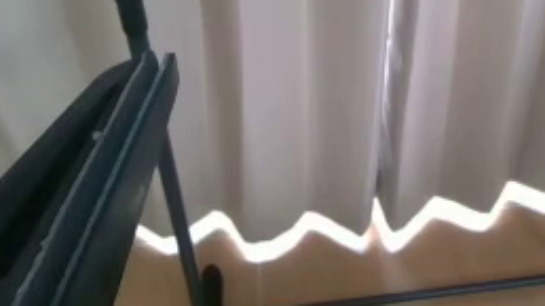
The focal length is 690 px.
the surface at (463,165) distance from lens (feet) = 4.6
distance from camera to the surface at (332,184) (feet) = 4.6
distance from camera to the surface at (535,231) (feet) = 4.8
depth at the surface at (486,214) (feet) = 4.8
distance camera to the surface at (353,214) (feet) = 4.7
